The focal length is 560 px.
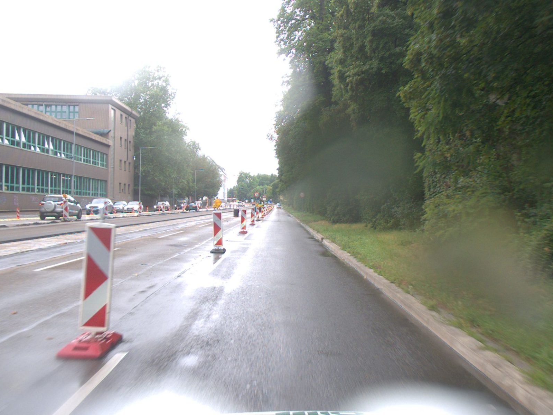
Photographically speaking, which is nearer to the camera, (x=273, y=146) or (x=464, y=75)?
(x=464, y=75)

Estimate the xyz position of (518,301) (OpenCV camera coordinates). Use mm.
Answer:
(3503, 1297, 7993)

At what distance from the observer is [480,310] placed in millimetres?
7174

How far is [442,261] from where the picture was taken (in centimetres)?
1209

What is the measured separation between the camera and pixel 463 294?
904cm

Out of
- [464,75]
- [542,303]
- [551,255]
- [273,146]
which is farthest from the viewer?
[273,146]

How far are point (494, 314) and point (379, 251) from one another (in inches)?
360

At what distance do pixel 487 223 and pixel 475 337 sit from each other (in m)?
6.43

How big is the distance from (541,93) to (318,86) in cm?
2970

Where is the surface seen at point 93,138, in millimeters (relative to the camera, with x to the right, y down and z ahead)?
(-25678, -9152, 78857)

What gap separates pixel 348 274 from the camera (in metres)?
12.5

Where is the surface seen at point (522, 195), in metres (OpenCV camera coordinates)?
(5.70, -0.27, 12.82)

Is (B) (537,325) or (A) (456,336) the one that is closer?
(B) (537,325)

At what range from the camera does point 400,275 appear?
35.4 feet

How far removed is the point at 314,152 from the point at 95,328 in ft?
129

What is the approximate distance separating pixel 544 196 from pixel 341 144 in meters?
32.2

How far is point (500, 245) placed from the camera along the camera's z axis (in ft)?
40.9

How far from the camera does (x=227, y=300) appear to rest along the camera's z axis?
9.16 meters

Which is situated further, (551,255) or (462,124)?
(462,124)

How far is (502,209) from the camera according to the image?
38.1 ft

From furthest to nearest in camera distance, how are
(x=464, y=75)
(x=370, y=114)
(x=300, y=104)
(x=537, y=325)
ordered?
(x=300, y=104) > (x=370, y=114) > (x=464, y=75) > (x=537, y=325)

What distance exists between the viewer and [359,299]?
9406 millimetres

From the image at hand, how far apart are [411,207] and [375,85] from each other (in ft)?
17.7
